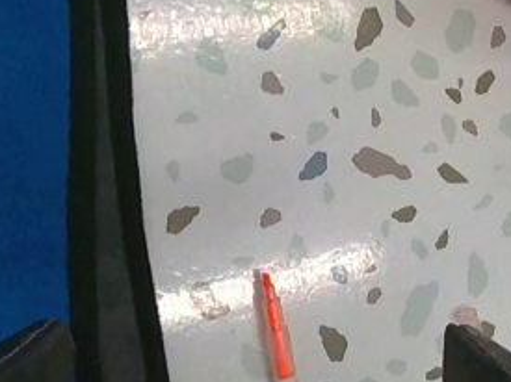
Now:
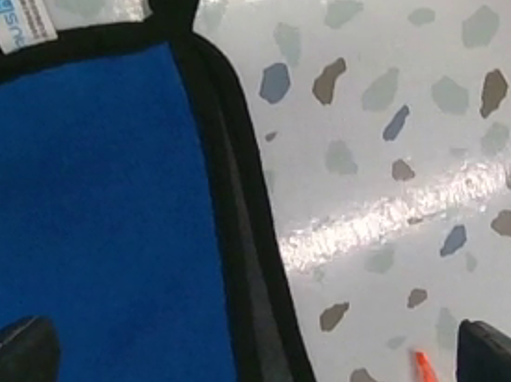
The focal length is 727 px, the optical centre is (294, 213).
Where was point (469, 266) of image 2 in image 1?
[326, 196]
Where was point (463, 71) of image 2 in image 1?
[342, 0]
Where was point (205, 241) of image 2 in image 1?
[55, 101]
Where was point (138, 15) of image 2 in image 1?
out of view
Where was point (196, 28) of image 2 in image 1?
out of view
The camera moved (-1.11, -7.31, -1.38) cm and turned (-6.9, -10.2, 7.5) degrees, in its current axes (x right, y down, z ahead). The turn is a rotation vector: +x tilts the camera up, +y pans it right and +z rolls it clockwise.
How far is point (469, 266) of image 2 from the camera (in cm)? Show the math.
Same point in image 1: (326, 196)
Lens distortion: small
Without the rotation = (326, 196) rotated by (6.9, 10.2, -7.5) degrees = (450, 93)
Parallax in y = 93 - 266 = -173 px
Pixels from centre = 93 - 213 = -120 px
Depth = (focal length * move down - pixels from centre * move ahead) / parallax = (727 * (-7.31) - (-120) * (-1.38)) / (-173) = (-5314.37 - 165.6) / (-173) = -5479.97 / (-173) = 31.7 cm
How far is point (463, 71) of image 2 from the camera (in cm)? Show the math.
Same point in image 1: (342, 0)
Lens distortion: small
Without the rotation = (342, 0) rotated by (6.9, 10.2, -7.5) degrees = (443, -120)
Parallax in y = -120 - 71 = -191 px
Pixels from centre = -120 - 213 = -333 px
Depth = (focal length * move down - pixels from centre * move ahead) / parallax = (727 * (-7.31) - (-333) * (-1.38)) / (-191) = (-5314.37 - 459.54) / (-191) = -5773.91 / (-191) = 30.2 cm
